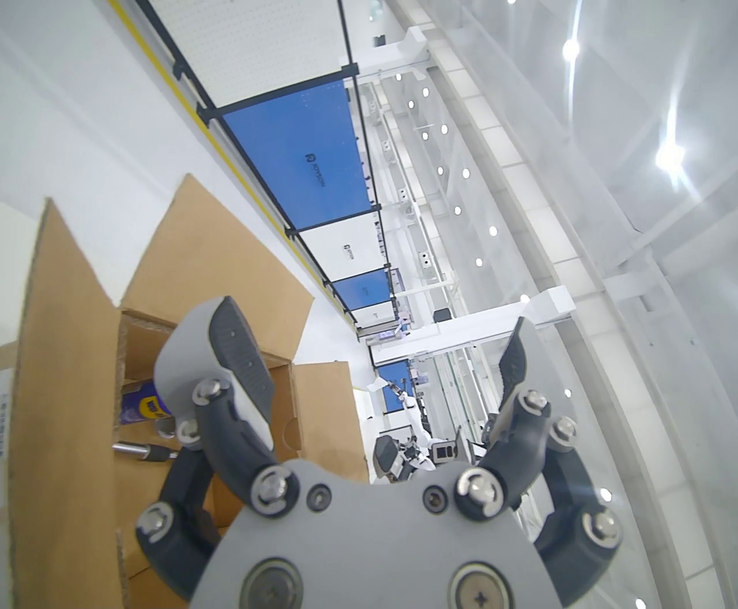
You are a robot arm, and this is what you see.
In three-dimensional space, how far apart are the spot at pixel (387, 147) and the spot at pixel (450, 9)?
Around 301 cm
Ranking the spot at pixel (580, 139) and the spot at pixel (146, 355) by distance from the camera, which comes out farther?
The spot at pixel (580, 139)
Find the distance between the spot at pixel (237, 360) and the camera.
Around 9 cm
